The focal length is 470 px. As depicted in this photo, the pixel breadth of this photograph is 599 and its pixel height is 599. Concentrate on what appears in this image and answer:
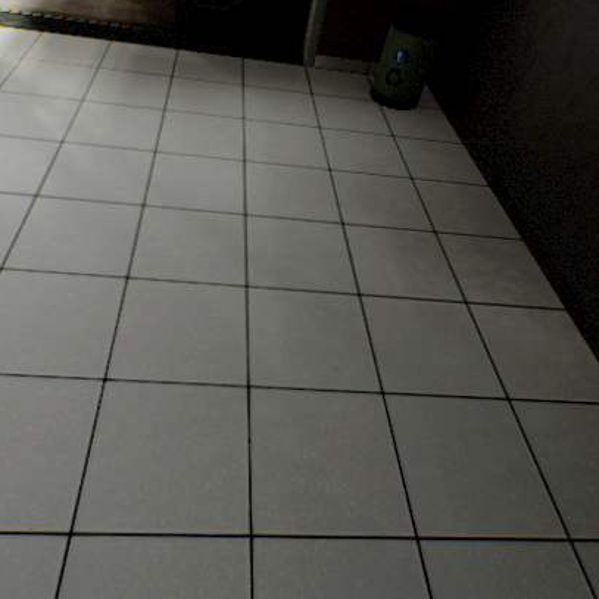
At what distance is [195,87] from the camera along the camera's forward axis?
10.5 feet

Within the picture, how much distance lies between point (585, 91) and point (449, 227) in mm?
877

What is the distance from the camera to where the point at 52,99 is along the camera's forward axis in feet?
9.05

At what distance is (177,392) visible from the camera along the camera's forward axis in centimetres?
160

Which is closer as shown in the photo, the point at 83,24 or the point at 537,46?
the point at 537,46

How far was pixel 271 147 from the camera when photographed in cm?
284

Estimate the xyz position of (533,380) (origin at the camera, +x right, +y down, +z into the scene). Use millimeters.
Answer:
(923, 324, 1979)

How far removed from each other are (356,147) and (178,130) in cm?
111

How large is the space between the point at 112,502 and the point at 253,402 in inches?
21.6

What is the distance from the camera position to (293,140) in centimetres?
295

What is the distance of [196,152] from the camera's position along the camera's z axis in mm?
2653

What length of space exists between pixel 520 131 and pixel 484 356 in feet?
5.29

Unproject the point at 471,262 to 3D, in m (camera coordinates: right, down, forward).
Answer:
(0.84, -0.18, 2.44)

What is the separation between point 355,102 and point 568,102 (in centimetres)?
141

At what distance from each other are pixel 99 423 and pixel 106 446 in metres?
0.09

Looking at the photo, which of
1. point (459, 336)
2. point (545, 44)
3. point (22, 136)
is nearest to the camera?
point (459, 336)

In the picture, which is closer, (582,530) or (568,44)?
(582,530)

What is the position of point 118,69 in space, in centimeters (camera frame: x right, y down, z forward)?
(-127, -160, 318)

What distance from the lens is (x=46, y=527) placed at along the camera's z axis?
1.23 metres

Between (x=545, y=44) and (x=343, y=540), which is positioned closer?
(x=343, y=540)

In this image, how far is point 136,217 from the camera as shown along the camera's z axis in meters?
2.18

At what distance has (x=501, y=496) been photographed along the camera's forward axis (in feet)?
5.24

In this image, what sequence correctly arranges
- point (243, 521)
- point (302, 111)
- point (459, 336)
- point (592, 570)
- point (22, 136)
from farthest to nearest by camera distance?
1. point (302, 111)
2. point (22, 136)
3. point (459, 336)
4. point (592, 570)
5. point (243, 521)
